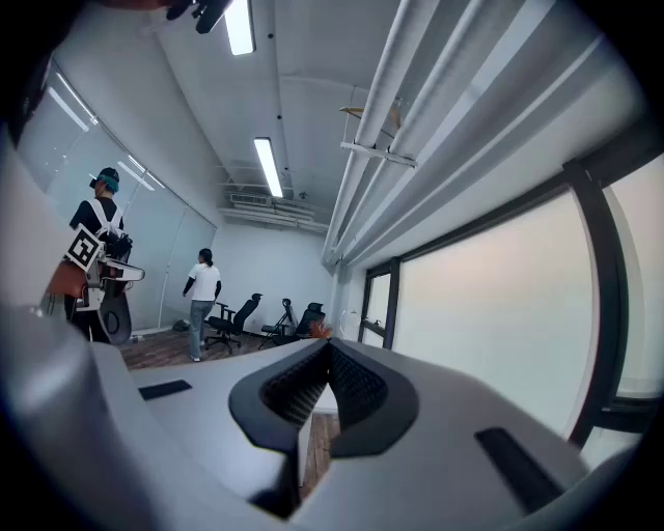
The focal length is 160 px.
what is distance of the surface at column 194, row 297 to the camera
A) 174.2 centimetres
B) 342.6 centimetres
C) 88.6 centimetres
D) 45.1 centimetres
A) 174.2 centimetres
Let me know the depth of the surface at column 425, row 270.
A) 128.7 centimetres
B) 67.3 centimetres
A) 128.7 centimetres
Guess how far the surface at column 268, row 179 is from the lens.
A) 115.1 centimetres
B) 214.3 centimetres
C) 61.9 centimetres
B) 214.3 centimetres
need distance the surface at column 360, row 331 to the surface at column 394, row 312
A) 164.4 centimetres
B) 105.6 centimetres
B) 105.6 centimetres
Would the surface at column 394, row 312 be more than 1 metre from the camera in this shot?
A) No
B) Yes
B) Yes
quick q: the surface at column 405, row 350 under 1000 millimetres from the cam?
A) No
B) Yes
A) No
